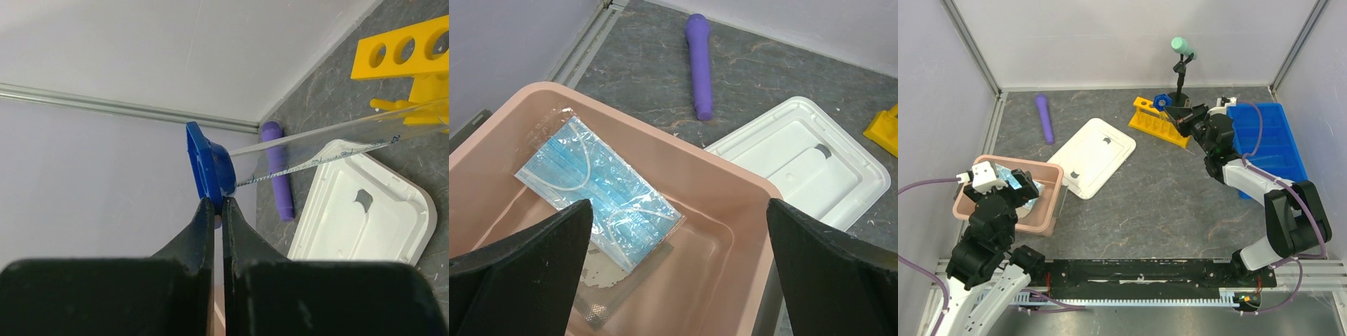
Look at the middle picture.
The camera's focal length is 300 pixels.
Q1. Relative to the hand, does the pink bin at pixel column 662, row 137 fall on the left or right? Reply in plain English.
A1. Left for the pink bin at pixel column 662, row 137.

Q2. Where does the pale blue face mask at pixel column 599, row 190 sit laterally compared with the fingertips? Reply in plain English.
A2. 9 cm to the left, approximately.

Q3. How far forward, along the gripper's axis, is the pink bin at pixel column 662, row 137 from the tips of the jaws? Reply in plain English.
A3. Close to 13 cm.

